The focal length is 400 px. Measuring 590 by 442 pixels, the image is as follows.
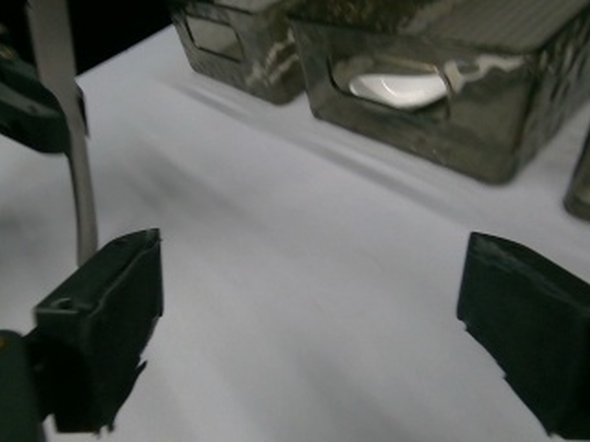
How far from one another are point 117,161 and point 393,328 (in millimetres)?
264

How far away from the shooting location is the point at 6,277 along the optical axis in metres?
0.260

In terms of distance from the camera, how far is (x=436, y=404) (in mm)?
156

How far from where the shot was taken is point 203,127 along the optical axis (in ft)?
1.097

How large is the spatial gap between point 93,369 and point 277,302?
143mm

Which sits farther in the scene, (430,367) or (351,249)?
(351,249)

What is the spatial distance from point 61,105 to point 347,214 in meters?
0.153

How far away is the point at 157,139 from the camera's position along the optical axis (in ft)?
1.114

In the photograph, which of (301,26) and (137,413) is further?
(301,26)

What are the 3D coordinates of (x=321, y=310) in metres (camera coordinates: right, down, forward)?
(0.013, 0.043, 0.194)

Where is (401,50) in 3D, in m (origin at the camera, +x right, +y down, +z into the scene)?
(0.053, -0.086, 0.205)

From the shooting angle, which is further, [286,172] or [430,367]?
[286,172]

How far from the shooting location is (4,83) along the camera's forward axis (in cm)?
17.9

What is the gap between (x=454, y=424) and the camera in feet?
0.492

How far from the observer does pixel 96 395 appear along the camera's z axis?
6.4 centimetres

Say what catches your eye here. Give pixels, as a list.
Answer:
- knife (83, 186)

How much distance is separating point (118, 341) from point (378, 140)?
228mm

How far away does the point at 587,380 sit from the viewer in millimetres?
66
